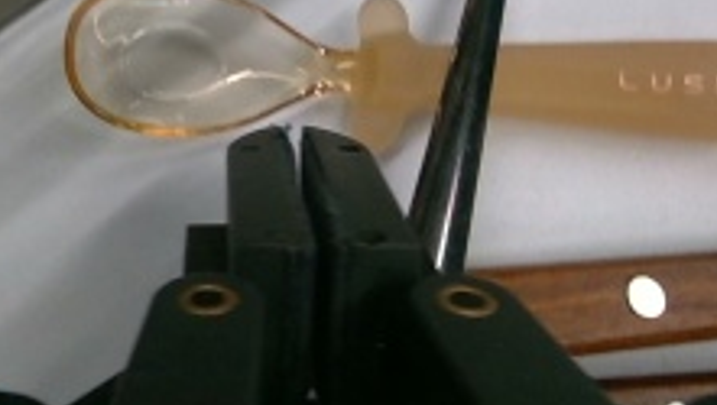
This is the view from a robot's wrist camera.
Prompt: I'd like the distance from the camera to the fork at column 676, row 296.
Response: Around 12.4 centimetres.

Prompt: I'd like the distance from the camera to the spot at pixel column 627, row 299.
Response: Around 12.2 centimetres.

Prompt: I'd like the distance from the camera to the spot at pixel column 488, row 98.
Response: Around 13.1 centimetres.

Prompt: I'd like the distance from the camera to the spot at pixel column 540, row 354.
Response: Around 6.7 centimetres.

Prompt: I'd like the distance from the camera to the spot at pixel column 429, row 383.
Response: Around 6.9 centimetres.

